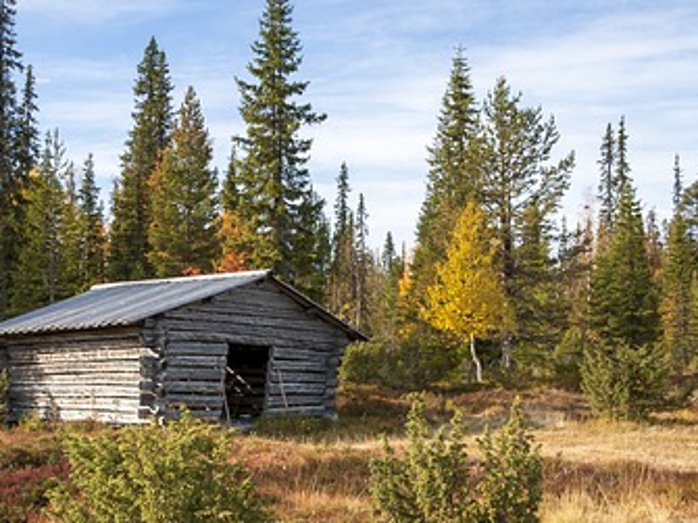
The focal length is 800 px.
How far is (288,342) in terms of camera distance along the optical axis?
2253 centimetres

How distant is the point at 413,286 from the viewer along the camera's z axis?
150ft

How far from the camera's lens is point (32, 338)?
2388 centimetres

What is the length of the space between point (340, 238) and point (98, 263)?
36.1 meters

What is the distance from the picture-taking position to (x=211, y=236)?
136 ft

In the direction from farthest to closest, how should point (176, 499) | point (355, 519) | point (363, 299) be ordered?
1. point (363, 299)
2. point (355, 519)
3. point (176, 499)

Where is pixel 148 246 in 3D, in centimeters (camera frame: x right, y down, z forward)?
(-1116, -77, 4503)

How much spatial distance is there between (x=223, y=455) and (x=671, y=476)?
29.9 ft

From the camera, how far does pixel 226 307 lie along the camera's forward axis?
21124 mm

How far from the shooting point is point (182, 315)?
20.2m

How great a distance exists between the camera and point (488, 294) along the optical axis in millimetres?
32214

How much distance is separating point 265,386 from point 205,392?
206cm

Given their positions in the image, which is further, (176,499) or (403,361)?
(403,361)

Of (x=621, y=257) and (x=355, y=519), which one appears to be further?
(x=621, y=257)

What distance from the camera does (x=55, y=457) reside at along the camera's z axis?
45.1 feet

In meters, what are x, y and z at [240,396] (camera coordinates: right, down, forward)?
(-3.22, 4.04, 23.65)

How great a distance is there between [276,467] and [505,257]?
23.1 meters

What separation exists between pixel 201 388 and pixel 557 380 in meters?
15.9

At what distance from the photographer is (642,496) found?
11425 millimetres

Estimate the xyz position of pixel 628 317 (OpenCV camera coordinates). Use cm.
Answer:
(1428, 290, 4063)

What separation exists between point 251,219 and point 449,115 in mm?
19171

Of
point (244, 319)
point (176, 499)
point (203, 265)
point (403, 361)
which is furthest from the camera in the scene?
point (203, 265)
